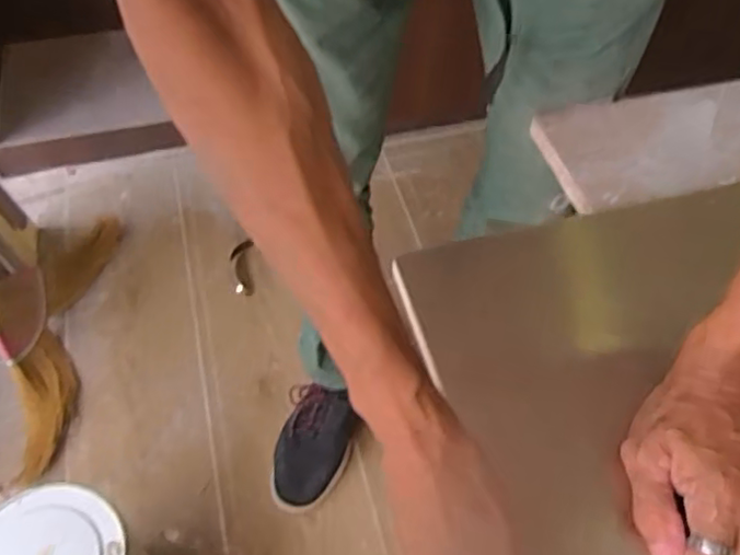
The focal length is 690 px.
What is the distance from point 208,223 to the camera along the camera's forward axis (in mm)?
1239

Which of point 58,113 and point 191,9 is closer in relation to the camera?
point 191,9

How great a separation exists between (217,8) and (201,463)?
2.538 feet

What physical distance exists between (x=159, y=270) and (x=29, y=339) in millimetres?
233

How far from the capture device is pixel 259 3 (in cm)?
32.9

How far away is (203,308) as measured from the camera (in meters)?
1.134

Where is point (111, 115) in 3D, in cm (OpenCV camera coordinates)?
(-49.8, -31.0, 133.9)

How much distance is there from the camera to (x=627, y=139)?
578 mm

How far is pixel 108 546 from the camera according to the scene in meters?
0.704

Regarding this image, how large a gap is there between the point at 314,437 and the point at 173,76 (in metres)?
0.677

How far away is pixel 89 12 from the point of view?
4.594 feet

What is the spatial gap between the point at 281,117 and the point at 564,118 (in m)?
0.330

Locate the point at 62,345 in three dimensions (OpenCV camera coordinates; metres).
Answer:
(-0.478, 0.106, 1.075)

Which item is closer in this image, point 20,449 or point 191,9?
point 191,9

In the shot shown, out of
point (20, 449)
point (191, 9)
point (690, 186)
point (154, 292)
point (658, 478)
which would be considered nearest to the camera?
point (191, 9)

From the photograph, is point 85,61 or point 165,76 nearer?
point 165,76

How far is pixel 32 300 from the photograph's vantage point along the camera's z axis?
108.0 cm

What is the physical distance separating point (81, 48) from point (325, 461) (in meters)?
0.958

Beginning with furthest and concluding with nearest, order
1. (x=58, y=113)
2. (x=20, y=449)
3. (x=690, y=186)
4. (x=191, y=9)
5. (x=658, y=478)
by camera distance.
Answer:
(x=58, y=113), (x=20, y=449), (x=690, y=186), (x=658, y=478), (x=191, y=9)

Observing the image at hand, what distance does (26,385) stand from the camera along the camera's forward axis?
3.344 feet

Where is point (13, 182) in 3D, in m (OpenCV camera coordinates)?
(-0.635, -0.169, 1.240)

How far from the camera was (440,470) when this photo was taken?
33.4 centimetres
